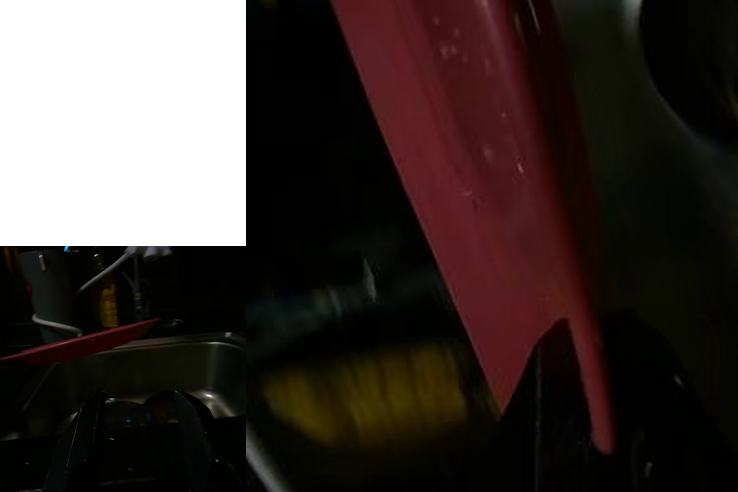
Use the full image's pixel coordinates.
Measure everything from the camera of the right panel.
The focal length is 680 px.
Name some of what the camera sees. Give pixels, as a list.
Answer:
- plate [458, 114]

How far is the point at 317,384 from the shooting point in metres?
0.46

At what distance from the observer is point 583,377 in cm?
8.2

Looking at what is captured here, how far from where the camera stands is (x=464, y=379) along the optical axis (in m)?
0.47

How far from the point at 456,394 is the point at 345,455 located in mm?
83

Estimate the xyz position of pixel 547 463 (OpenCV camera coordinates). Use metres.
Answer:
(0.006, 0.024, 0.074)

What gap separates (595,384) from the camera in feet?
0.26

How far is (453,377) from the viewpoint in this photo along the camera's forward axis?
1.554ft

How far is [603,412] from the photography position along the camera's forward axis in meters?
0.08

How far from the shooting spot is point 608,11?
0.56m

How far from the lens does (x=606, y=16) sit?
55.9 cm

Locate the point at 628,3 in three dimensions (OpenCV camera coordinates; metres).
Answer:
(0.116, -0.206, 0.563)
